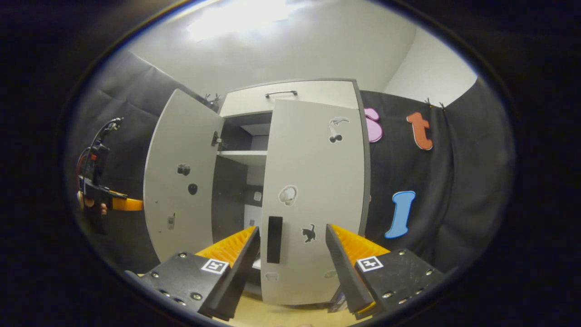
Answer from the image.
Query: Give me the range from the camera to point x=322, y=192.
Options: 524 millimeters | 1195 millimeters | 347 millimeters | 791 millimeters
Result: 347 millimeters
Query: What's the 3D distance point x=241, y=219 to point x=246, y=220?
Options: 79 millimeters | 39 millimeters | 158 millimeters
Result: 39 millimeters
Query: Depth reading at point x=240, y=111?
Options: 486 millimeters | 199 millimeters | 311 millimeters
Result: 486 millimeters
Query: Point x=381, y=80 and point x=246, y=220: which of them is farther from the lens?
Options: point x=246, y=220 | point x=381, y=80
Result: point x=381, y=80
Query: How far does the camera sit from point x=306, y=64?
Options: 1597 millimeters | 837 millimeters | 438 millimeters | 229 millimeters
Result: 1597 millimeters
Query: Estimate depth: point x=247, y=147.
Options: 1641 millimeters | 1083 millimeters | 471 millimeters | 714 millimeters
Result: 714 millimeters
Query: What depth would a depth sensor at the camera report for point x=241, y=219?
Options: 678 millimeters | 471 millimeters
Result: 678 millimeters
